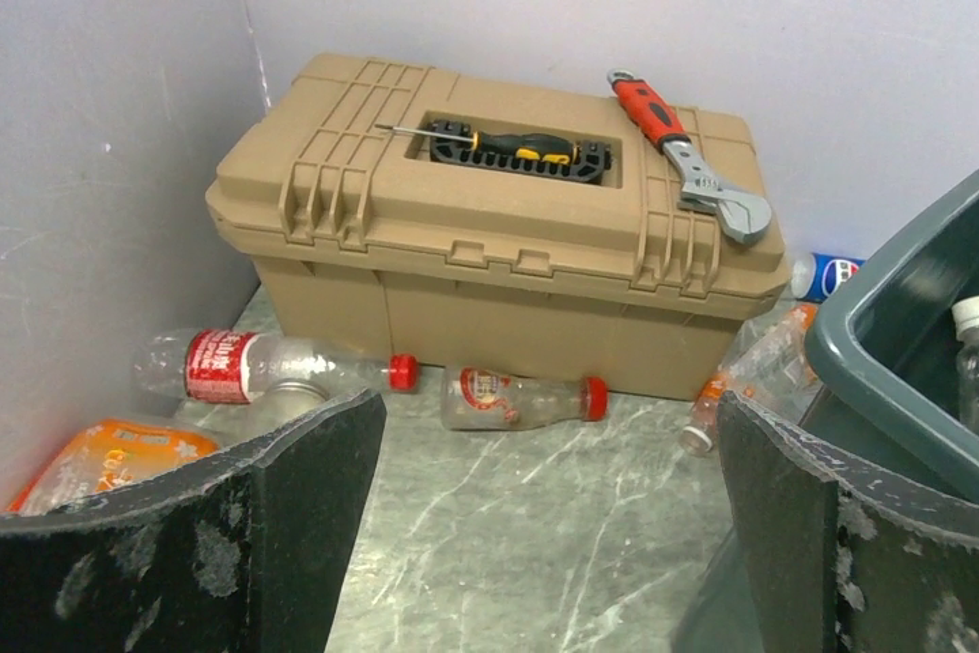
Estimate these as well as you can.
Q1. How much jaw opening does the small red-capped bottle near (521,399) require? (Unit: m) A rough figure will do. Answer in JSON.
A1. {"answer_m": 0.05}

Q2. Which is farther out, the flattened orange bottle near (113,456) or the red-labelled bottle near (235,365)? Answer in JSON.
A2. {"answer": "red-labelled bottle"}

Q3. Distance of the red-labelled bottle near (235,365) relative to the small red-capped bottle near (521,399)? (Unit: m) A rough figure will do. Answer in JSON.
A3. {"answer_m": 0.24}

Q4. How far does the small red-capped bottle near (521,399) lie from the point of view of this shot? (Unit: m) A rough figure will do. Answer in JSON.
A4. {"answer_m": 0.52}

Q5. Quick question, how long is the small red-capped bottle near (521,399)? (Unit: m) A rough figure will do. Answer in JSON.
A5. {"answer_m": 0.15}

